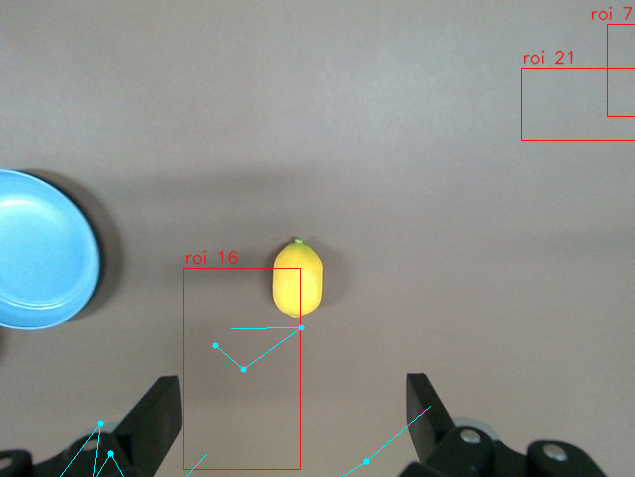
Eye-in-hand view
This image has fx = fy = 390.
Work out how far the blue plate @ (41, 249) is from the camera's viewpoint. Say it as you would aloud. Forty-eight centimetres.
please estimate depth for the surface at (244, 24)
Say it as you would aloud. Forty-two centimetres.
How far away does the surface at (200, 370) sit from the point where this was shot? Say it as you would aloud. Fifty-three centimetres.
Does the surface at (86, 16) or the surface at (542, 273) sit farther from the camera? The surface at (542, 273).
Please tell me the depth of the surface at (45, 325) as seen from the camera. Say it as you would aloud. Forty-eight centimetres.
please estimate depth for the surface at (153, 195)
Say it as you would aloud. Forty-seven centimetres.
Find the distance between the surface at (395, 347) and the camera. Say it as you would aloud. Fifty-two centimetres.
